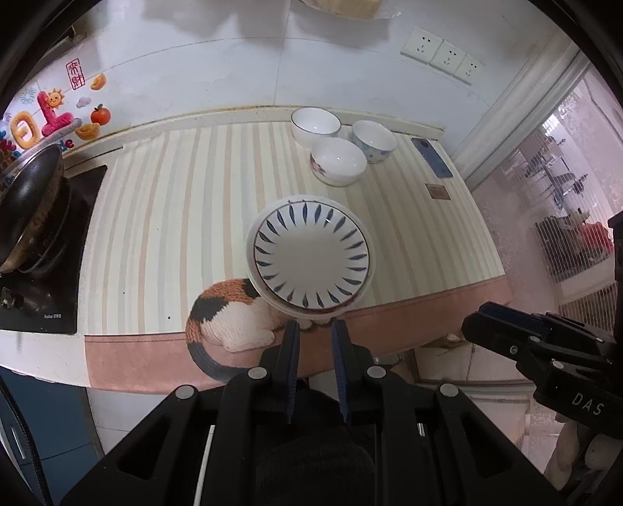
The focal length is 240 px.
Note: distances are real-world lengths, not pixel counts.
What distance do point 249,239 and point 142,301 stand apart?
8.09 inches

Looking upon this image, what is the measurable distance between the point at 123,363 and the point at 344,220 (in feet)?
1.43

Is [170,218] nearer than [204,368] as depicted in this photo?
No

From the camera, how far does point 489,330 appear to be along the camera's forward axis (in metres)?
0.10

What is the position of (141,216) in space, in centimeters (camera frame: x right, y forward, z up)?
(-32.4, 35.9, 9.0)

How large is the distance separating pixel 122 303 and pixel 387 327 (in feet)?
1.46

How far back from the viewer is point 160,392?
0.867 ft

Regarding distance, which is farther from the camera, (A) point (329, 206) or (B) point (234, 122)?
(B) point (234, 122)

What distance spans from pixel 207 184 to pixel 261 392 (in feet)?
1.44

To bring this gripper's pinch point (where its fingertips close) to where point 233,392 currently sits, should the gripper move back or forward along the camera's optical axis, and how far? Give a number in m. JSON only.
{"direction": "back", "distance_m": 0.065}

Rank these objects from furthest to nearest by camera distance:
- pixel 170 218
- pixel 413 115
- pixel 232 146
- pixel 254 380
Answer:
pixel 413 115 > pixel 232 146 > pixel 170 218 > pixel 254 380

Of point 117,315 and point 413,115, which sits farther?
point 413,115

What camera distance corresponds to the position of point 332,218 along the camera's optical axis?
1.285 ft

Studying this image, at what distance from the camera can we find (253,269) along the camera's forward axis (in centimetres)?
31.9

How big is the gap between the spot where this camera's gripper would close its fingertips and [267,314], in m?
0.23

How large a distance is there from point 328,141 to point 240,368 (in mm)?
453

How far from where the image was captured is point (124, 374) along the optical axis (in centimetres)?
25.4

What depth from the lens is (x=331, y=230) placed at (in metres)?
0.39

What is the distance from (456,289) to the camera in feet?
1.42

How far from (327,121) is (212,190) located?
30.3 centimetres

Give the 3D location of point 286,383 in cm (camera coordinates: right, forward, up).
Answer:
(-0.9, 7.1, -3.9)

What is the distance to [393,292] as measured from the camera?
0.40 metres

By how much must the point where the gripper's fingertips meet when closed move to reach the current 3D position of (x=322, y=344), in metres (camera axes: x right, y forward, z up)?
(0.014, 0.212, -0.085)

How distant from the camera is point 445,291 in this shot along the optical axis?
42.4cm

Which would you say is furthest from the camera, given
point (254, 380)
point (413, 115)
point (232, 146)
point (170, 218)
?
point (413, 115)

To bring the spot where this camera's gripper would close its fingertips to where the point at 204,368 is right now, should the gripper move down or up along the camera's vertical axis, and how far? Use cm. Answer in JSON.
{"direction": "down", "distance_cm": 11.4}

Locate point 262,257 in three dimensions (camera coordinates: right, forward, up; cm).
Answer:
(-7.3, 33.9, 1.1)
